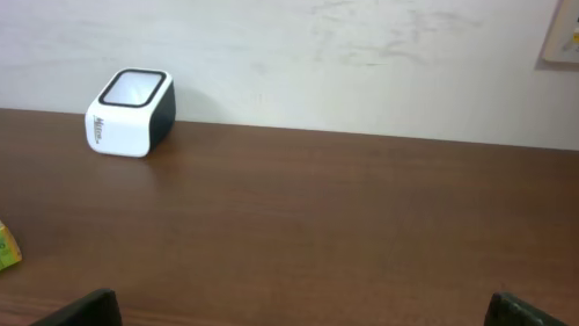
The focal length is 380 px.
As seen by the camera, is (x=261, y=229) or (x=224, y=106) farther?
(x=224, y=106)

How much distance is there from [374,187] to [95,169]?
1.178ft

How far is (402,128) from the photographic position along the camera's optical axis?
0.615 m

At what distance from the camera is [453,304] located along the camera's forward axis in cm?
31.2

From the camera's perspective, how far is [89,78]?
0.622 m

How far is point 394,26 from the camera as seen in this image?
1.781 ft

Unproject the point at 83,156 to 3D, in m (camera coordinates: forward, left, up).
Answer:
(0.519, 0.280, 0.009)

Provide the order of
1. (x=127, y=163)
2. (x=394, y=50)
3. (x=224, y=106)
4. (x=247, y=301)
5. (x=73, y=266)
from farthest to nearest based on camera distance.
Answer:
(x=224, y=106), (x=394, y=50), (x=127, y=163), (x=73, y=266), (x=247, y=301)

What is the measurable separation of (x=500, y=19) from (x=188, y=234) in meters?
0.509

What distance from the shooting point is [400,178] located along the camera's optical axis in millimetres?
502

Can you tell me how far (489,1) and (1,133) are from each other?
2.403 feet

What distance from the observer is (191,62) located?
1.953 ft

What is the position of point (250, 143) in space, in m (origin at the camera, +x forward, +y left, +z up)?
(0.575, 0.058, 0.029)

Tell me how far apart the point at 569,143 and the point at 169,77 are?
645mm

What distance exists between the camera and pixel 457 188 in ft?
1.586

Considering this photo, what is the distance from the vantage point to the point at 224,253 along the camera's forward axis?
36.0 centimetres

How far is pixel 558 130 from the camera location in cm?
59.3

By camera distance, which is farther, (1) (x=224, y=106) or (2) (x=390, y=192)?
(1) (x=224, y=106)

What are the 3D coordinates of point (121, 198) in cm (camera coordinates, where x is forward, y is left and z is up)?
(43.3, 19.2, -4.1)

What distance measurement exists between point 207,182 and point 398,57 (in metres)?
0.336

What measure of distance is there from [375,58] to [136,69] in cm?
36.2

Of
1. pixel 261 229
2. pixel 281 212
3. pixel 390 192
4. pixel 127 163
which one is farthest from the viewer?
pixel 127 163

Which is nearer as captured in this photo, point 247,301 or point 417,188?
point 247,301
